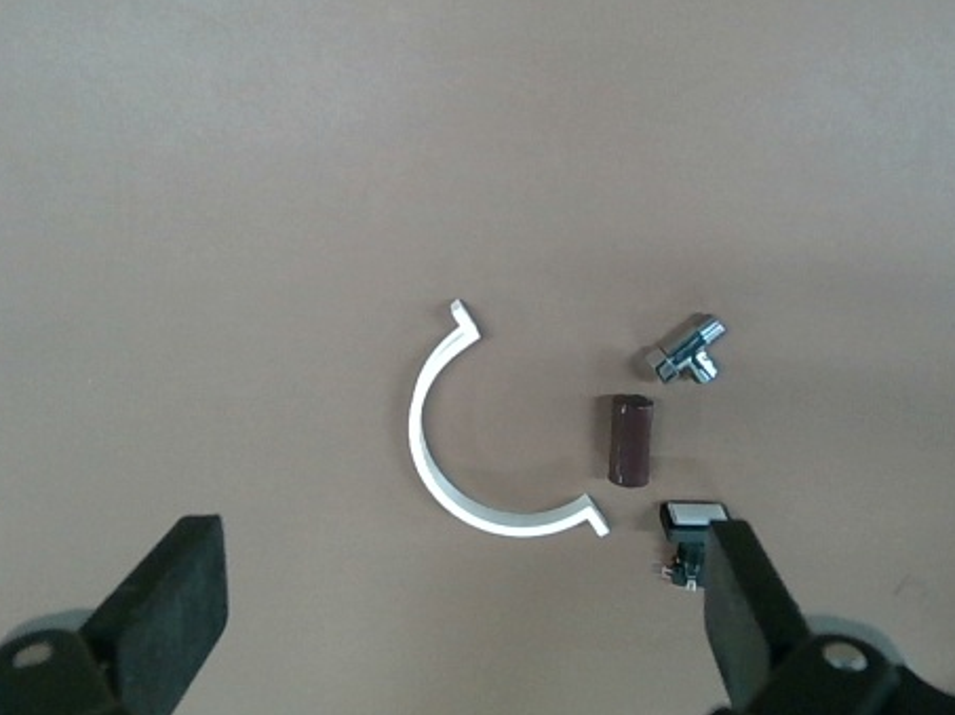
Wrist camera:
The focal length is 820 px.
Prompt: Quick one: depth of the dark cylinder seen at (629, 446), in millimeters?
Response: 581 mm

Prompt: Which way should the end effector shift to line up with the dark cylinder seen at (629, 446), left or right?
Response: right

